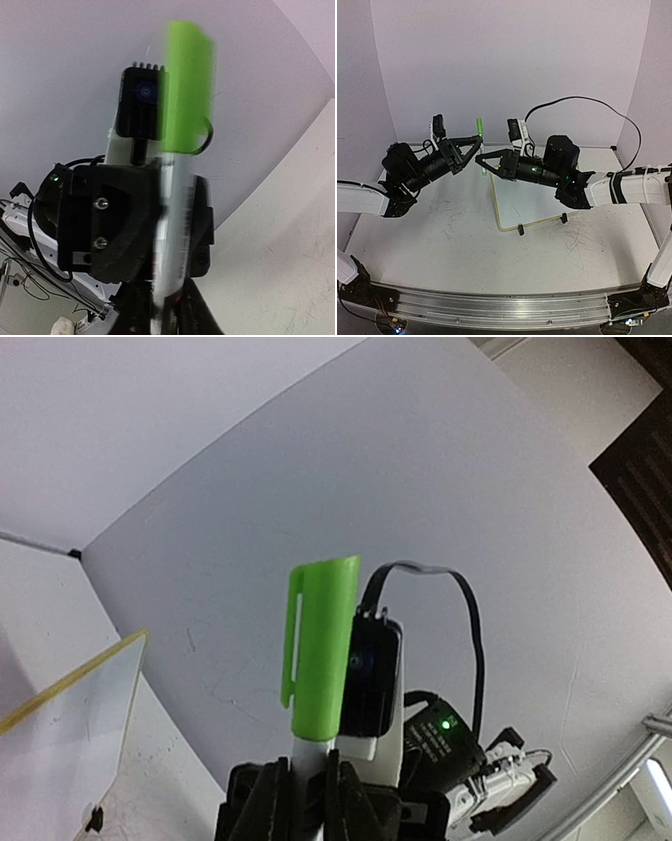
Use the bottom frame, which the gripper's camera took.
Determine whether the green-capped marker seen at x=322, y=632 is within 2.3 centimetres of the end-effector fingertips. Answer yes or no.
no
